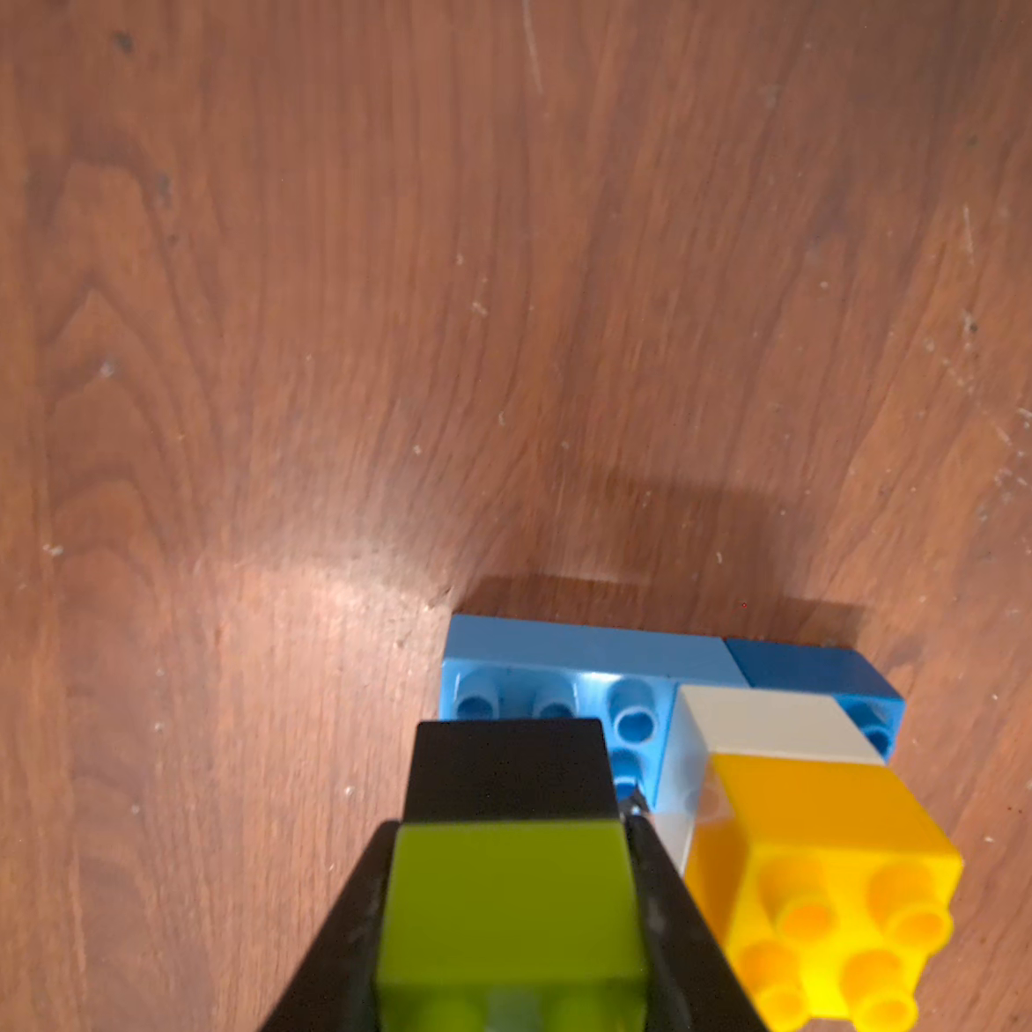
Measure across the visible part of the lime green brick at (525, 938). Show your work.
True span ≈ 3.0 cm
Endpoints: (381, 938), (641, 938)
Apparent span = 641 - 381 = 260 px
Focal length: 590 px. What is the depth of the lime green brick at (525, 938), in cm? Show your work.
Depth = focal length × true span / apparent span = 590 × 3.0 / 260 = 6.8 cm
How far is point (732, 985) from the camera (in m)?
0.066
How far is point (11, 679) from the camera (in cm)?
13.8
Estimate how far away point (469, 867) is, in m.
0.075
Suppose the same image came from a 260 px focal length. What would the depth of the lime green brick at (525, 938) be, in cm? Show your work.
Depth = focal length × true span / apparent span = 260 × 3.0 / 260 = 3.0 cm
